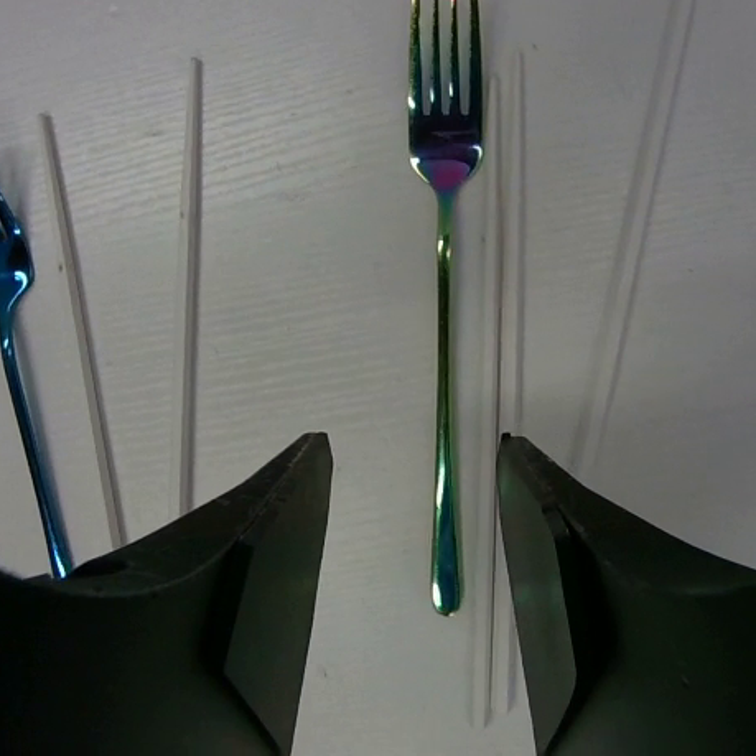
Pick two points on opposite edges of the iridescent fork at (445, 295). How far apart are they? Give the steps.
Real span ≈ 17.9 cm
Edge pixels: (445, 94), (445, 613)
Span in the image = 613 - 94 = 519 px
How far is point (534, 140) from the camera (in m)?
0.204
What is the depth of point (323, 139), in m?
0.209
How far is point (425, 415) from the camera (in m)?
0.225
